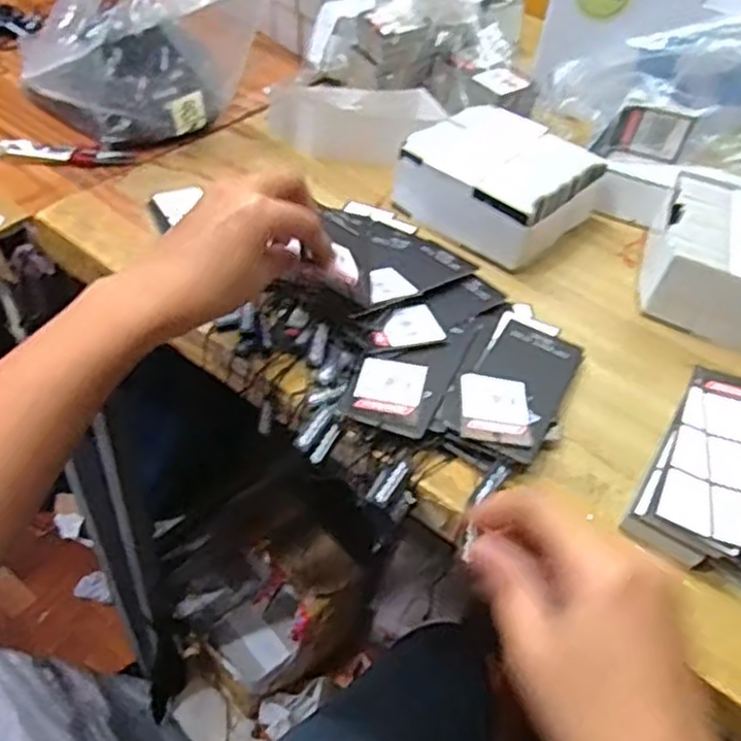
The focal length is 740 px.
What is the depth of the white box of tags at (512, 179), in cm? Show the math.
Endpoints: (408, 136), (579, 225)
True size ≈ 14.0 cm
Size in pixels = √((579 − 408)² + (225 − 136)²) = 193 px
Depth = focal length × true size / size in pixels = 740 × 14.0 / 193 = 53.7 cm
